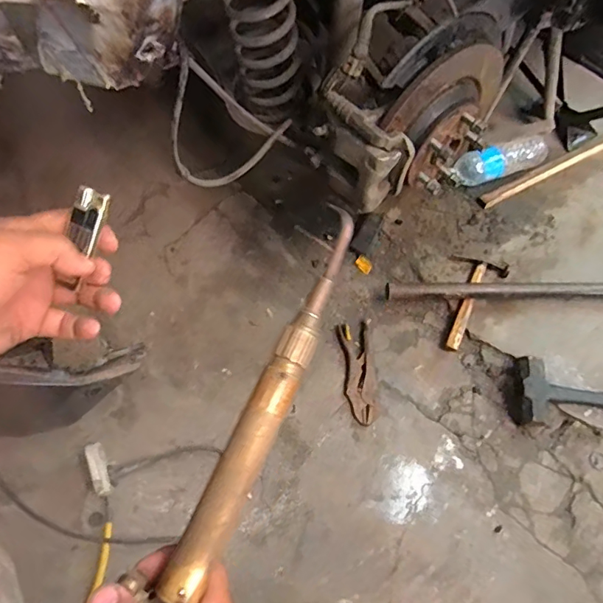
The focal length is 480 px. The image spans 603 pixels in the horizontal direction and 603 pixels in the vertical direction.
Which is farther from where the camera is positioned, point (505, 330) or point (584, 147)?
point (584, 147)

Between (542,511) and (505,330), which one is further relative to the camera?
(505,330)

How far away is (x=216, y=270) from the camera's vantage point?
1000 mm

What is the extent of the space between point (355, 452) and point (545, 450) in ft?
1.16

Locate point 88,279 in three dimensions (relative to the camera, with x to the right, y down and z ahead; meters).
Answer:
(-0.162, -0.017, 0.365)

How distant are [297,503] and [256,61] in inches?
29.08

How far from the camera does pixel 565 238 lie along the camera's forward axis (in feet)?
3.53

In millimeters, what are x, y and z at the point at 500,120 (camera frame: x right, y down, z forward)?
(503, -456, 1205)

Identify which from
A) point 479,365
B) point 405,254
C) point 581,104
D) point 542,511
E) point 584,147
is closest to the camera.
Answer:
point 542,511

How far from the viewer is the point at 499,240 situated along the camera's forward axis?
1.07m

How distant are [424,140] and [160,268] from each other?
571mm

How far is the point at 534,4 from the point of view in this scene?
941mm

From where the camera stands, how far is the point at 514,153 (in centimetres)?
111.2

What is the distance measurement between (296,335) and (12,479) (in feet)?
2.24

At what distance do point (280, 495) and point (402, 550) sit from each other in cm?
21.3

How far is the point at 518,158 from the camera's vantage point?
43.77 inches

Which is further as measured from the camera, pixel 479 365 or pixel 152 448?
pixel 479 365

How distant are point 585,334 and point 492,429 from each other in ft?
0.95

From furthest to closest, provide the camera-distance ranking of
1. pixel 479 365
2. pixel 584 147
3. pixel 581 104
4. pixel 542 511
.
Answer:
pixel 581 104
pixel 584 147
pixel 479 365
pixel 542 511

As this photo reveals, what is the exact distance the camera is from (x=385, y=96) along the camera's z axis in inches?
27.63

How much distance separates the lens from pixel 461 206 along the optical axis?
111.7cm

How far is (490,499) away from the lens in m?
0.82

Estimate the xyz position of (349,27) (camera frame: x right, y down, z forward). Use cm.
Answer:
(7.2, -40.7, 71.0)
